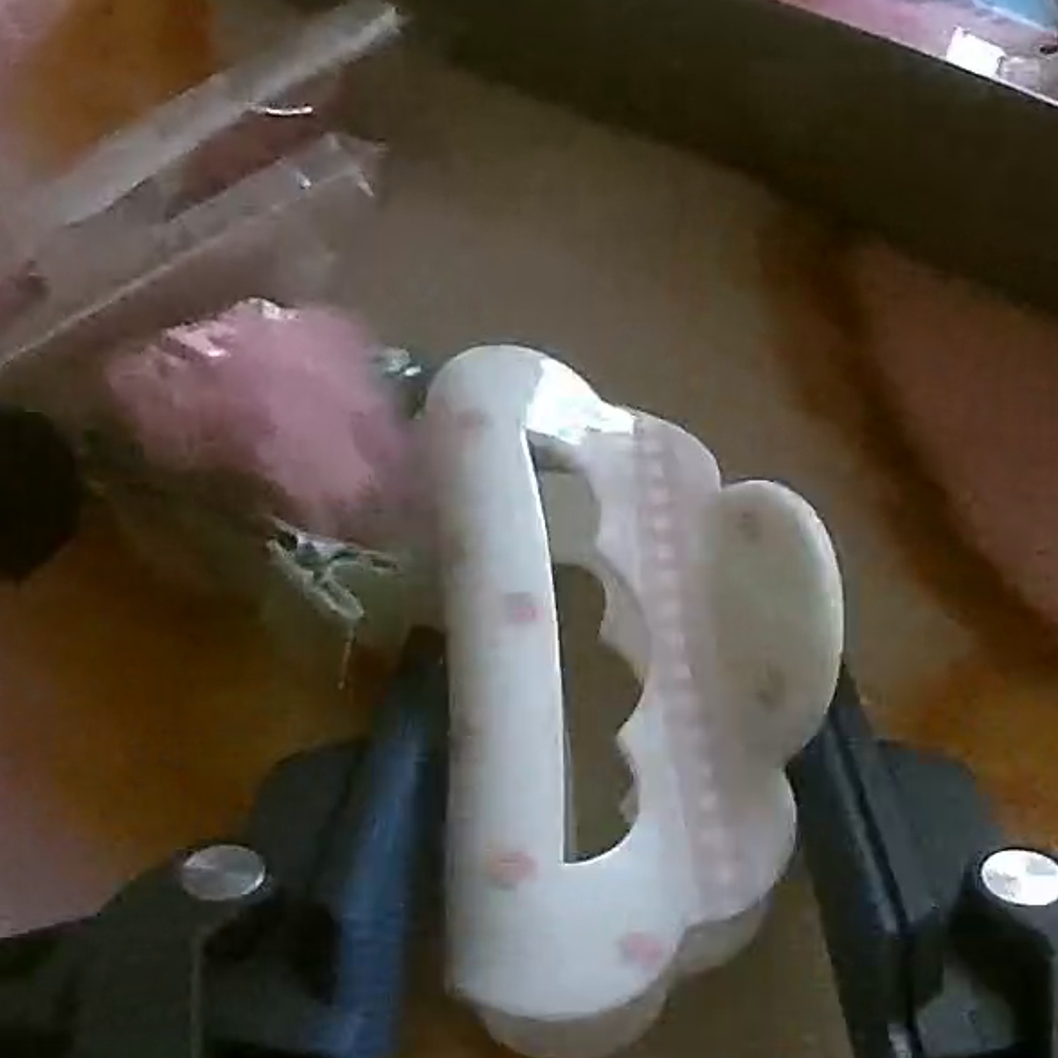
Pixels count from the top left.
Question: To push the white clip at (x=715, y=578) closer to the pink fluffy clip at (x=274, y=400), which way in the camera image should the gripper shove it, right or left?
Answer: Left

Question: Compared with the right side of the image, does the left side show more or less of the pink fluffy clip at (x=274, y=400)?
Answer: More

